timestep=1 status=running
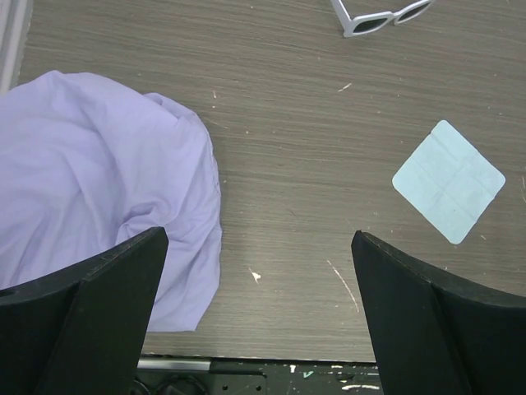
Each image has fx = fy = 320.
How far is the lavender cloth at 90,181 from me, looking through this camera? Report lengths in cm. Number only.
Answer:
33.6
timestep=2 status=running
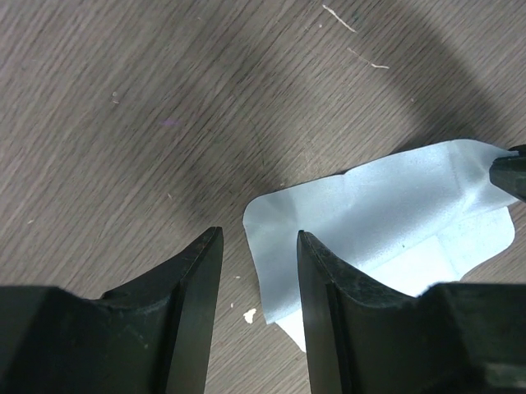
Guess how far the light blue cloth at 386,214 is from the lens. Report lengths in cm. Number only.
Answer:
15.6
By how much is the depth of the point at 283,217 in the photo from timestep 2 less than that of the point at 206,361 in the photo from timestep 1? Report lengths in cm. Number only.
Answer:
22.7
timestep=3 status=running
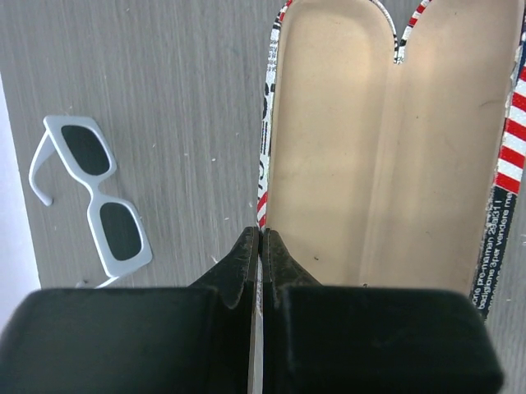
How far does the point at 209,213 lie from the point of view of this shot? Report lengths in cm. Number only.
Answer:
24.0
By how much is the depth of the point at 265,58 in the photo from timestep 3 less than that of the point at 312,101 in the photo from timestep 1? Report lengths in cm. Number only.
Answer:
26.1
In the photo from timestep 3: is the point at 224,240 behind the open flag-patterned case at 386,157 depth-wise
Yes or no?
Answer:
Yes.
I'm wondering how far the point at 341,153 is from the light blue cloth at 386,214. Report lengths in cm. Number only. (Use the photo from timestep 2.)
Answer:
3.7
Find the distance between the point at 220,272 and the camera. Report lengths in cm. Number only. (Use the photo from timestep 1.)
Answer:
40.3
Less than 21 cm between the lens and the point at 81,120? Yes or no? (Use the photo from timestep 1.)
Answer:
No.
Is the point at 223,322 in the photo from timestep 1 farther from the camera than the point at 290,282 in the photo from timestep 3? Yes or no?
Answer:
Yes.
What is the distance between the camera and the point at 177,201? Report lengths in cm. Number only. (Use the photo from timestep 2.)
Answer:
15.3
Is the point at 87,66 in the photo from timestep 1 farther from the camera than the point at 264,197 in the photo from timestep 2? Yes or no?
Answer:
Yes.
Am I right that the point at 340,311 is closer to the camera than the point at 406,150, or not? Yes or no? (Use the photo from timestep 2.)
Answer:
Yes.
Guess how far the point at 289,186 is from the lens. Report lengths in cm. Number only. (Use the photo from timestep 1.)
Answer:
43.1
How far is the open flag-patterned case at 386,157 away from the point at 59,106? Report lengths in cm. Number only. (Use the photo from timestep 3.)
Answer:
32.3
